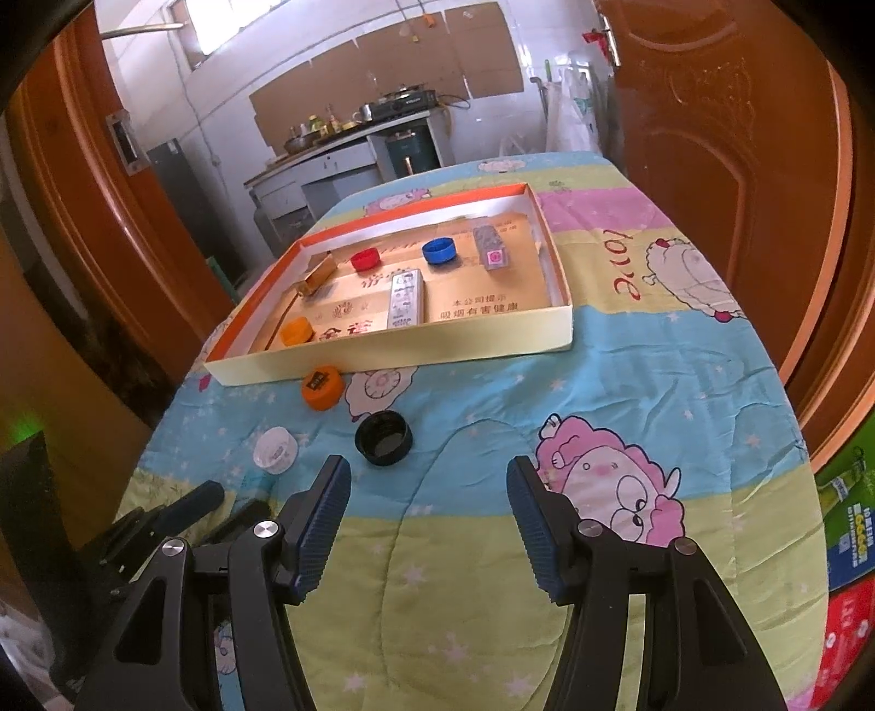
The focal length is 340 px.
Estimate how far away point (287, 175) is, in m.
1.588
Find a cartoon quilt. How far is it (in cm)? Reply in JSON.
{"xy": [601, 394], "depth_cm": 16.4}
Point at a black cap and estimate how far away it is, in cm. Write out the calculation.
Position in the image: (384, 431)
Endpoints: (360, 453), (407, 423)
Apparent span = √((407 − 360)² + (453 − 423)²) = 56 px
True span ≈ 3.1 cm
Distance = focal length × true span ÷ apparent span = 340 × 3.1 ÷ 56 = 18.8 cm
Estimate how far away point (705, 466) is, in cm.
11.8
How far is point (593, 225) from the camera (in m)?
0.287
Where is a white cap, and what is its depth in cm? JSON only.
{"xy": [274, 449], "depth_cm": 19.3}
